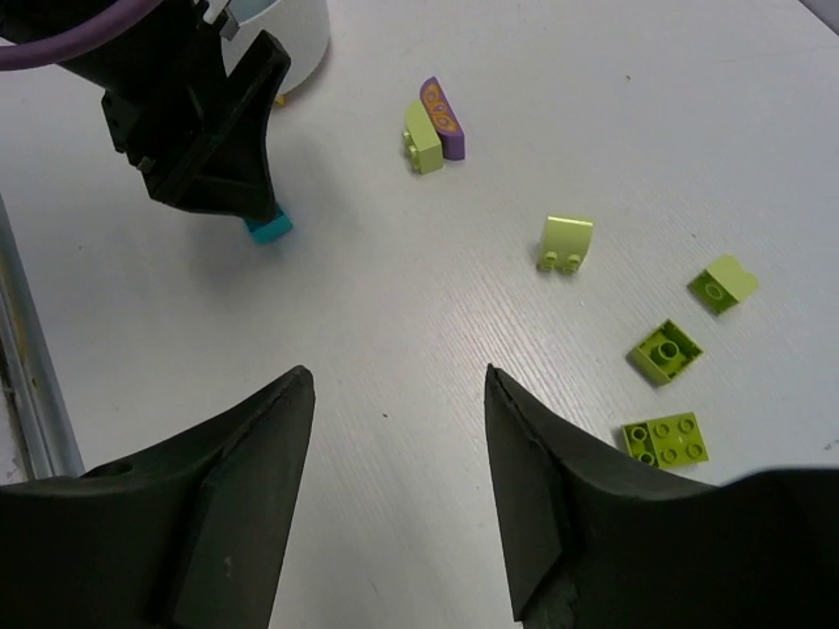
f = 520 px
Measure the sideways offset of the small block near (566, 235) from the jaws. I need it in millimetres. Right 106 millimeters.
Along the approach direction, how far must the gripper still advance to reach the purple brick near (433, 97) in millimetres? Approx. 317 millimeters.
If I wanted my jaws lined up with the purple brick near (433, 97), how far would I slide sideways in millimetres? Right 15 millimeters.
